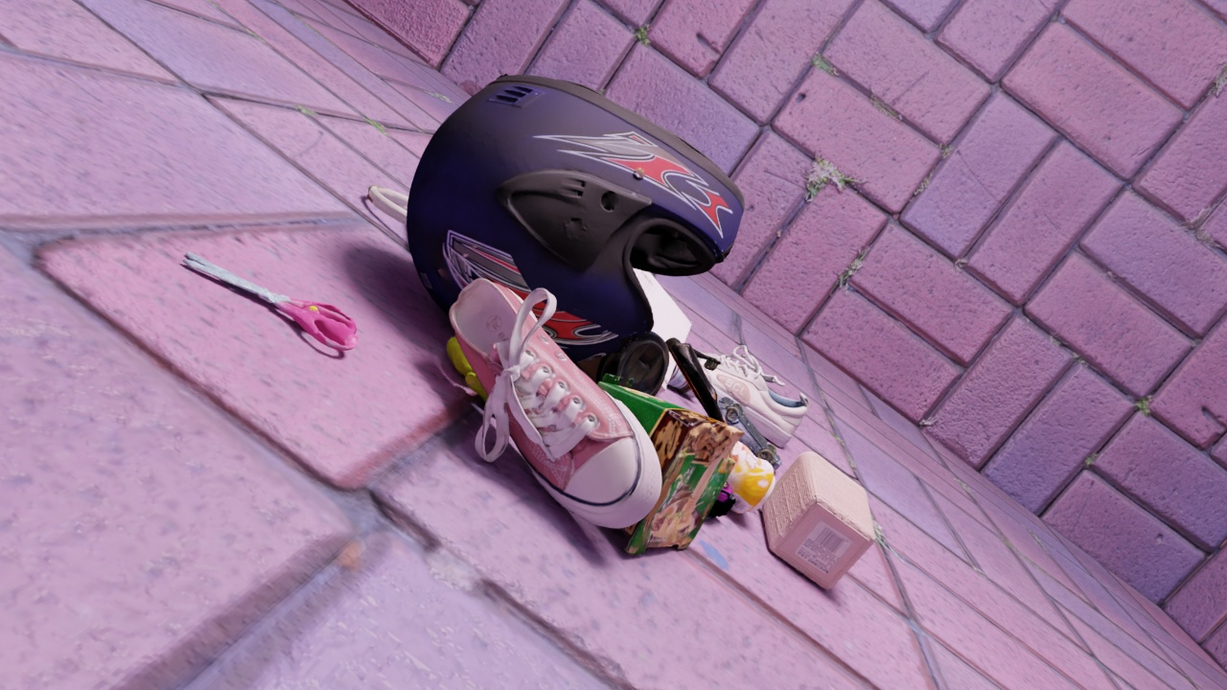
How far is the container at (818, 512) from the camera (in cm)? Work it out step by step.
Edge pixels: (777, 480), (868, 549)
Actual size across the view ≈ 11.9 cm
Size in the image = √((868 - 777)² + (549 - 480)²) = 114 px
Focal length ≈ 880 px
Distance from the camera = focal length · actual size / size in the image = 880 · 11.9 / 114 = 91.9 cm
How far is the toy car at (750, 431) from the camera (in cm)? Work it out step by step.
Edge pixels: (719, 398), (778, 468)
Actual size across the view ≈ 12.2 cm
Size in the image = √((778 - 719)² + (468 - 398)²) = 92 px
Distance from the camera = focal length · actual size / size in the image = 880 · 12.2 / 92 = 116.7 cm
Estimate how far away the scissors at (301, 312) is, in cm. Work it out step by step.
Edge pixels: (188, 252), (355, 347)
Actual size across the view ≈ 14.1 cm
Size in the image = √((355 - 188)² + (347 - 252)²) = 192 px
Distance from the camera = focal length · actual size / size in the image = 880 · 14.1 / 192 = 64.6 cm
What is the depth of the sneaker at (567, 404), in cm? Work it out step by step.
Edge pixels: (465, 285), (627, 527)
Actual size across the view ≈ 21.8 cm
Size in the image = √((627 - 465)² + (527 - 285)²) = 291 px
Distance from the camera = focal length · actual size / size in the image = 880 · 21.8 / 291 = 65.9 cm
